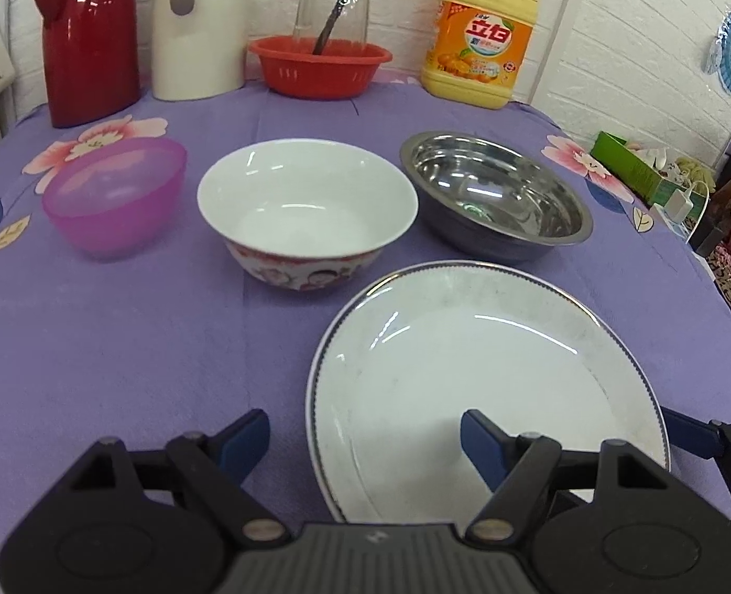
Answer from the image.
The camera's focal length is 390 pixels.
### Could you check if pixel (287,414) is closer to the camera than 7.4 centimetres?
No

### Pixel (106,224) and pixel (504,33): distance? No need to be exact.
Close to 55 centimetres.

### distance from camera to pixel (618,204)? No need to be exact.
About 37 centimetres.

